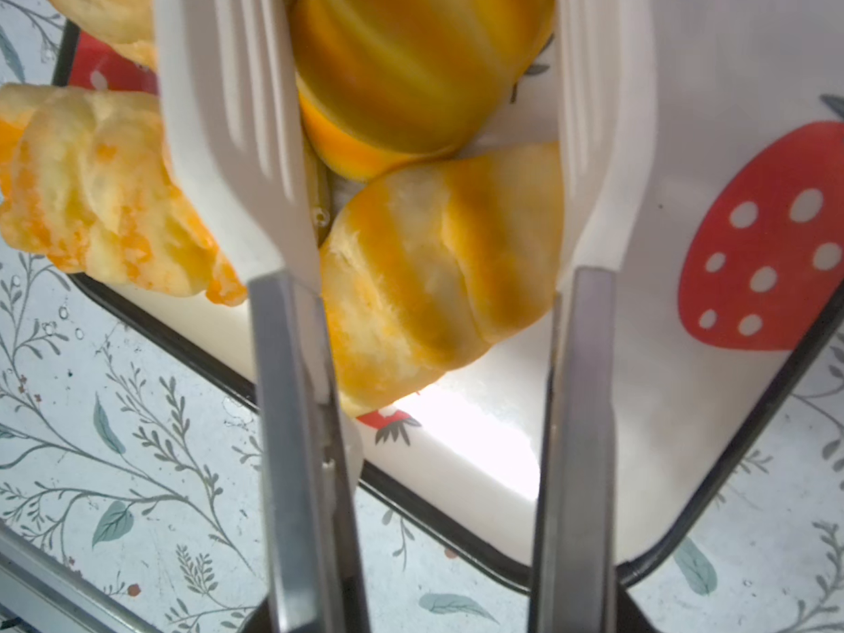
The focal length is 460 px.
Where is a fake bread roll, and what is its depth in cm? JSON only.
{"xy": [442, 244], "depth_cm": 12.6}
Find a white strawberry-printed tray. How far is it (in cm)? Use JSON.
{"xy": [836, 17], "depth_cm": 12.4}
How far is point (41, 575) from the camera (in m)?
0.23
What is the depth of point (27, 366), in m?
0.22
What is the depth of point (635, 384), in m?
0.15
